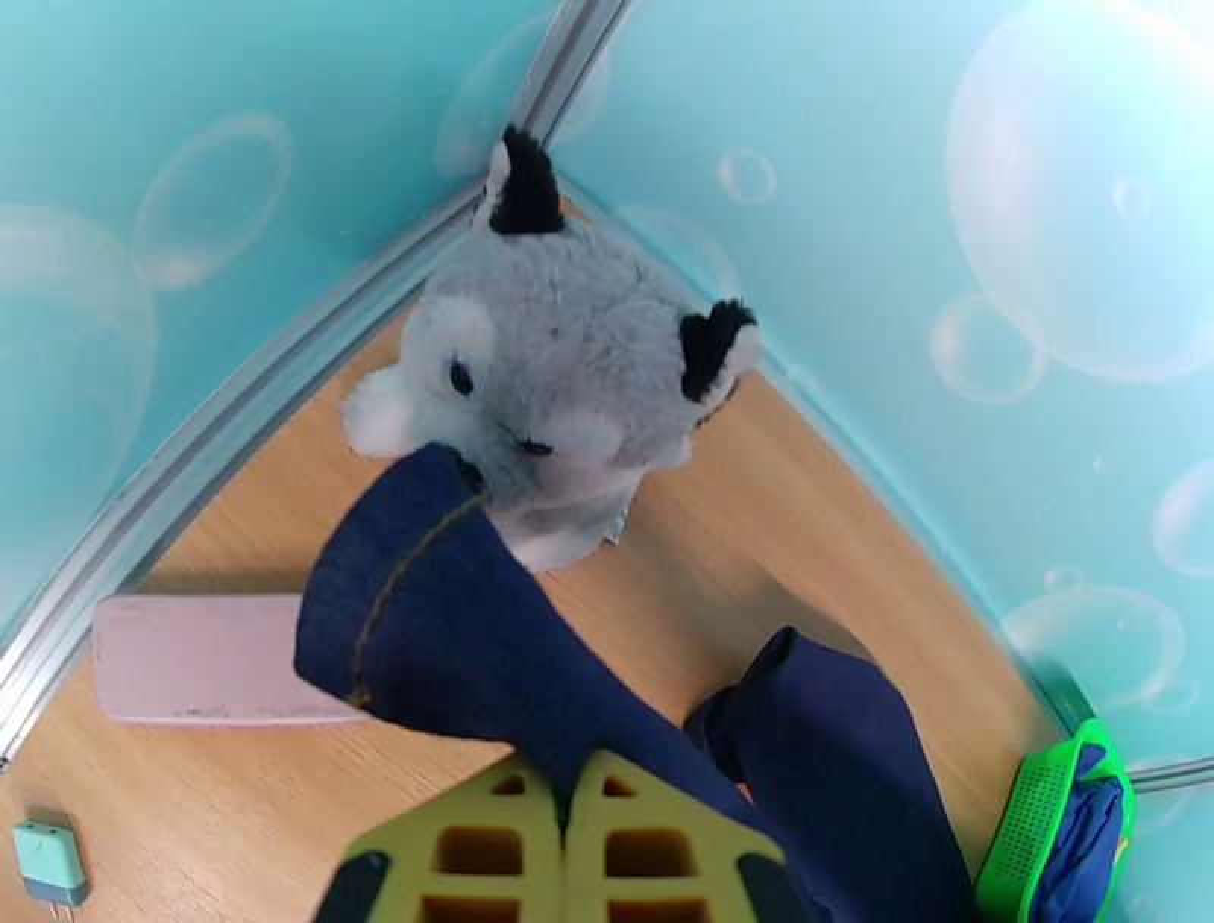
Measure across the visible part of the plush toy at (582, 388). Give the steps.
Real size ≈ 11.1 cm
Endpoints: (426, 282), (686, 459)
Size in pixels = √((686 - 426)² + (459 - 282)²) = 315 px
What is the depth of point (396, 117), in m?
0.327
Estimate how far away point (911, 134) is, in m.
0.326
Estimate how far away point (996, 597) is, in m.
0.563
